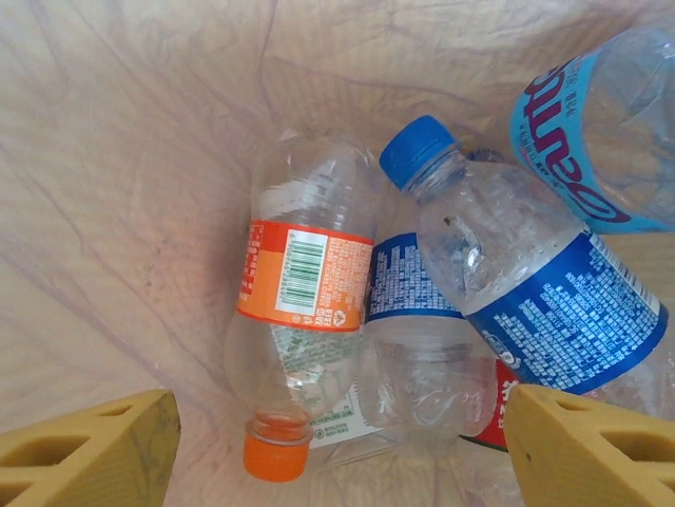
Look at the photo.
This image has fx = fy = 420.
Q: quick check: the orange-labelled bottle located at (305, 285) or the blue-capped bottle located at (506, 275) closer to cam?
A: The orange-labelled bottle located at (305, 285) and the blue-capped bottle located at (506, 275) differ in depth, and the closer of them is the blue-capped bottle.
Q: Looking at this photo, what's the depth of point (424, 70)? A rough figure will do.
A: Point (424, 70) lies at roughly 164 millimeters from the camera.
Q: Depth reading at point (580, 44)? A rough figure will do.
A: Judging by eye, point (580, 44) is 148 millimeters from the camera.
